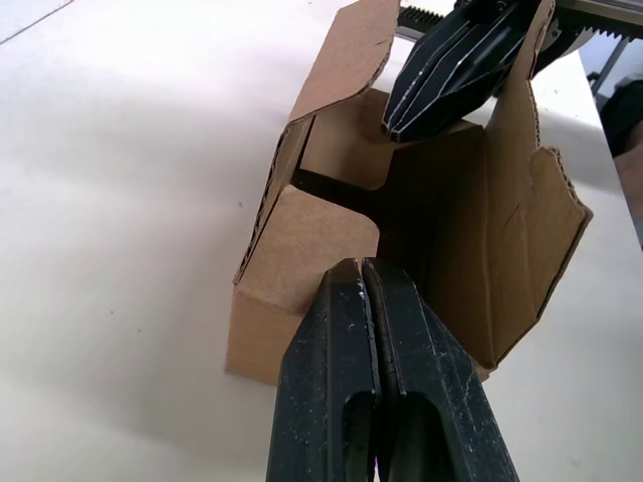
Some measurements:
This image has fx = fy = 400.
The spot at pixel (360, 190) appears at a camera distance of 15.6 centimeters.
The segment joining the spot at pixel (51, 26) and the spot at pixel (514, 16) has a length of 26.9 centimeters.
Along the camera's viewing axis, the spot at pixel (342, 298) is 7.2 centimeters out.
